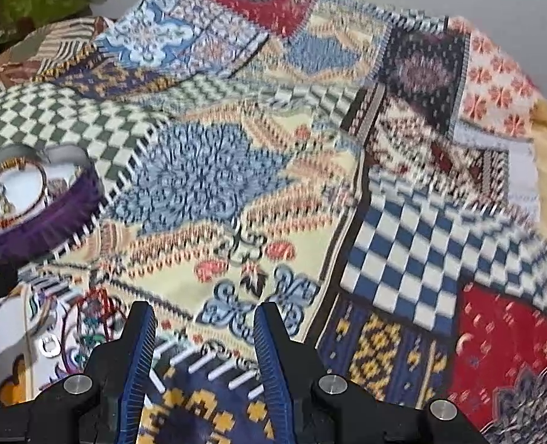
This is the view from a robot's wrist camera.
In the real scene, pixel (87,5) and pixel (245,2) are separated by 54in, point to point.
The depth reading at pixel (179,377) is 6in.
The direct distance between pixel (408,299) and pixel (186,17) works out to 20in.
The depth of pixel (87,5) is 56in.
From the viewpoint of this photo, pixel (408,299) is 9in away.
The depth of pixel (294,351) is 4in.
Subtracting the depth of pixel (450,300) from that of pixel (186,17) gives 11in.
